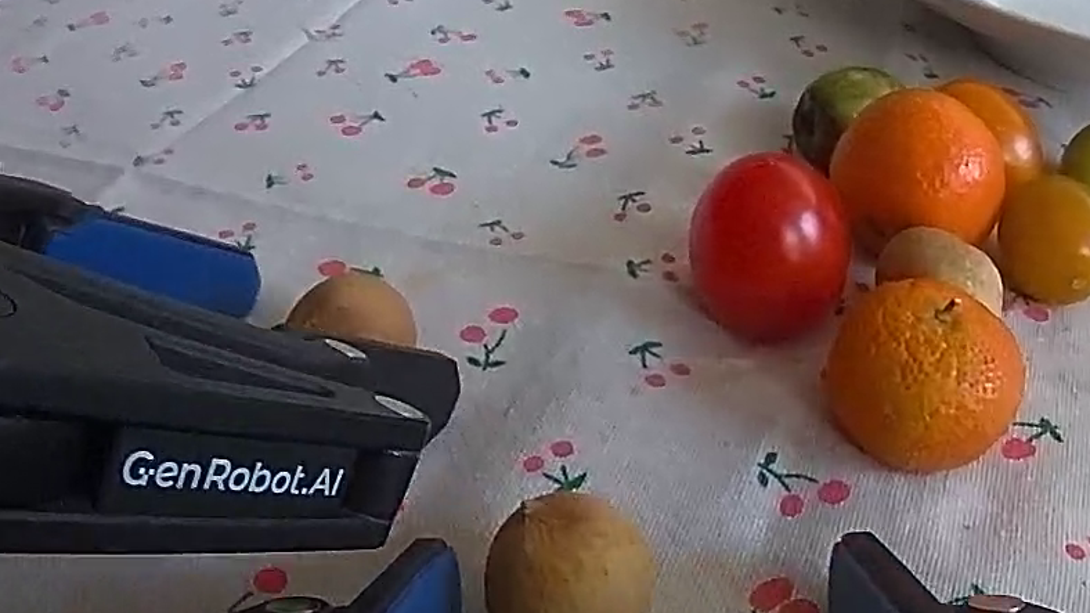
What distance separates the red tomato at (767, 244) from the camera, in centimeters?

20.6 centimeters.

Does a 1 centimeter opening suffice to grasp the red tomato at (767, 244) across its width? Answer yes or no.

No.

